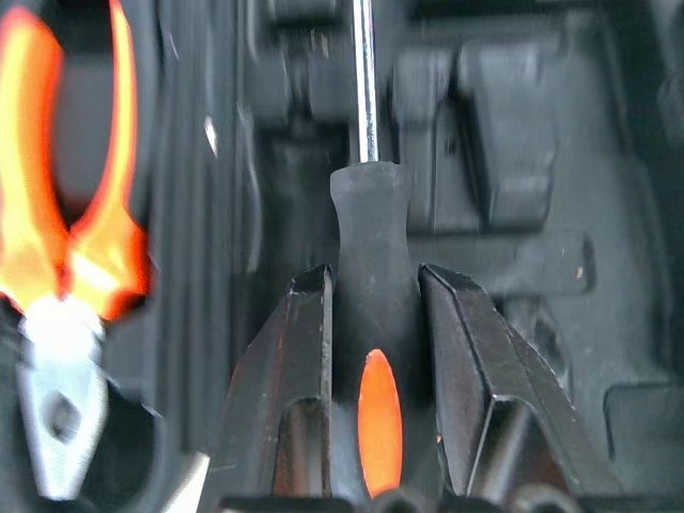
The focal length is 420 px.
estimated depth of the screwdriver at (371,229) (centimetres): 9
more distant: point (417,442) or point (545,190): point (545,190)
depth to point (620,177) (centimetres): 12
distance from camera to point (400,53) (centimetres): 12
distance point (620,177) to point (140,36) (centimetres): 14
